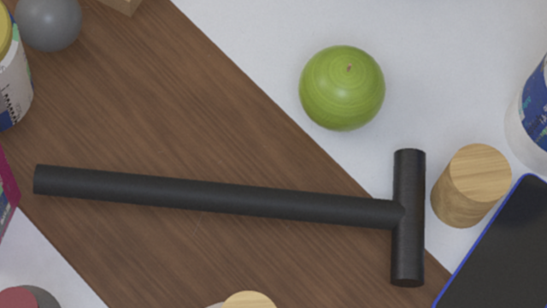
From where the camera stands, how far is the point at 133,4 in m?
0.876

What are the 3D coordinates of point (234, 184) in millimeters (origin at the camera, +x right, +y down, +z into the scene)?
(-31, 24, 815)

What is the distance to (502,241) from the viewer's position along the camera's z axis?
830 mm

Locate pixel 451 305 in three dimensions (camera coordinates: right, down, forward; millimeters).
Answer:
(140, 119, 806)

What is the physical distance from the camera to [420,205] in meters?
0.818

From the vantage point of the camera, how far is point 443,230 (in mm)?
839

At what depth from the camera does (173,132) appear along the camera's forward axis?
849 millimetres

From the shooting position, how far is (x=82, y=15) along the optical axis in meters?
0.852

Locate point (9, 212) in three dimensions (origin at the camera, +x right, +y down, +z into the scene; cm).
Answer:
(-20.8, 4.6, 79.6)

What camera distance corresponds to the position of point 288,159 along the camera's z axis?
84.9 centimetres

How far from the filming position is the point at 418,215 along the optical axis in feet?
2.670

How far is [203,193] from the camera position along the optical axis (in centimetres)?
80.4
